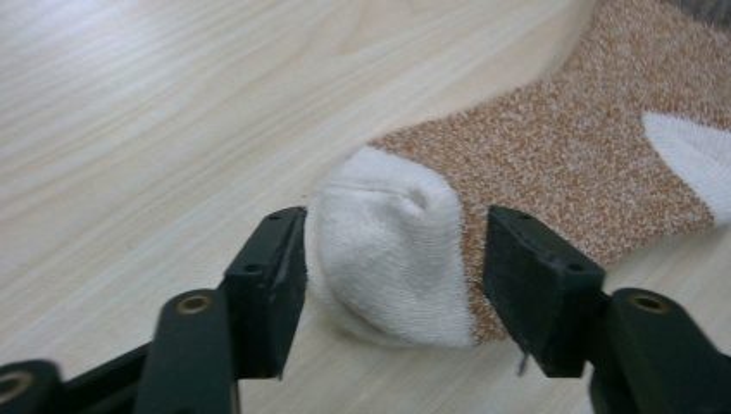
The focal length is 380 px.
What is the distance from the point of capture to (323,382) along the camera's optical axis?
14.3 cm

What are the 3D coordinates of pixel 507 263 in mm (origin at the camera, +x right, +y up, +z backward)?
(34, -13, -89)

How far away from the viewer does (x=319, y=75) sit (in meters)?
0.199

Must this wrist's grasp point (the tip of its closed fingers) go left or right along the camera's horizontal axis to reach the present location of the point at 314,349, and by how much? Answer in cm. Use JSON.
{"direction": "left", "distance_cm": 3.0}

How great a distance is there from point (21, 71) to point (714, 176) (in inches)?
13.14

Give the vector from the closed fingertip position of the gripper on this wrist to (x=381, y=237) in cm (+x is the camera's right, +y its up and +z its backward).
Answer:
(-0.4, -0.4, -2.4)

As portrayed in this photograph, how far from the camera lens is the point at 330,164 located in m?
0.179

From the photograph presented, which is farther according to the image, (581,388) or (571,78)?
(571,78)

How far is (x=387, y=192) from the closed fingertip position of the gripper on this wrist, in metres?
0.031

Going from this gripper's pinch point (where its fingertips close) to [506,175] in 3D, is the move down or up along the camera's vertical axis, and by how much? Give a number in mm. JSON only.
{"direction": "up", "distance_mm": 22}

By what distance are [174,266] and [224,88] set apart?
0.092 metres

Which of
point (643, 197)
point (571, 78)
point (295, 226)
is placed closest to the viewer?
point (295, 226)

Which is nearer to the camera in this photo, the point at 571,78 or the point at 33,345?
the point at 33,345

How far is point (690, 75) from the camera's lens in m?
0.199

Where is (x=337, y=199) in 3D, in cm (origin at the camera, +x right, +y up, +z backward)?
(-1.1, 0.3, -14.7)

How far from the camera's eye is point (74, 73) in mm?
184

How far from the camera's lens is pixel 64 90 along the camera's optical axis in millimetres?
179

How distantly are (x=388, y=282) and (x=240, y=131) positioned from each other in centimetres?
10.4

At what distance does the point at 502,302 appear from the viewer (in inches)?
3.63

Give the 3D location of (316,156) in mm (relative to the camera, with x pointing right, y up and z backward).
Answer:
(-24, 25, -180)

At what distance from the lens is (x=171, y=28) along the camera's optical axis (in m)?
0.201

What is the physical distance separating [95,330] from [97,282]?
0.019 meters

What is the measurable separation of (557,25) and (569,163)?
0.115 meters

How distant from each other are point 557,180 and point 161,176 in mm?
179

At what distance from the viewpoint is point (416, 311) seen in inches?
5.39

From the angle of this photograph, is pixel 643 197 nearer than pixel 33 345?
No

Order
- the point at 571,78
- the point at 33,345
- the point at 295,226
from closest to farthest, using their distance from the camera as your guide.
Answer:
the point at 295,226, the point at 33,345, the point at 571,78
